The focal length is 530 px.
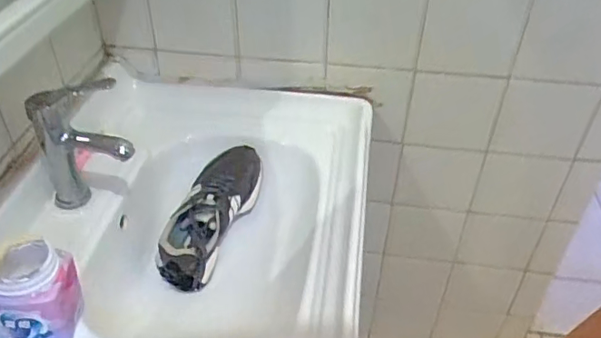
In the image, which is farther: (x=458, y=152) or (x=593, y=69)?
(x=458, y=152)

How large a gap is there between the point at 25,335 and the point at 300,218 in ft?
1.50

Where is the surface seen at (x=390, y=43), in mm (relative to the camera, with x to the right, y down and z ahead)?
(142, -198, 840)

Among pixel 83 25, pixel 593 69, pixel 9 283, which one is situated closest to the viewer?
pixel 9 283

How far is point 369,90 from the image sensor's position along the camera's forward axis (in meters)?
0.94

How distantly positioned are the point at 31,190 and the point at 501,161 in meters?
0.81

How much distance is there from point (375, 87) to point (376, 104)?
1.37 inches

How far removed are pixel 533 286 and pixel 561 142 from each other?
1.383 feet

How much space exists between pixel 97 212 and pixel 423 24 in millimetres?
587

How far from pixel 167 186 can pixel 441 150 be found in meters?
0.54

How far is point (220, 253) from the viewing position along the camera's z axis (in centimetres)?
88.3

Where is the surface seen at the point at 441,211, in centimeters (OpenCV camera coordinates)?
(29.3, 8.8, 110.7)

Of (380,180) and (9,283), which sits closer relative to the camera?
(9,283)

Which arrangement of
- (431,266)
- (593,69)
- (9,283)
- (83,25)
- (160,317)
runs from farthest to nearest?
(431,266) > (83,25) > (593,69) > (160,317) > (9,283)

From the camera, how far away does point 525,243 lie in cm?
114.1

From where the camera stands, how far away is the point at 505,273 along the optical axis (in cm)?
122.0

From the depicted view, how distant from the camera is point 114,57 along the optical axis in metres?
1.05

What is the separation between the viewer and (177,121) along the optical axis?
1063 mm

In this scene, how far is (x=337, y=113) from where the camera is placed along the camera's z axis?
3.177ft

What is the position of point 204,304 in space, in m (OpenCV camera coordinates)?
(-0.144, 0.204, 0.789)

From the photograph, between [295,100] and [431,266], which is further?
[431,266]

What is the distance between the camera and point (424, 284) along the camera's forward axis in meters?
1.28

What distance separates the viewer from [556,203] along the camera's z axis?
1056mm
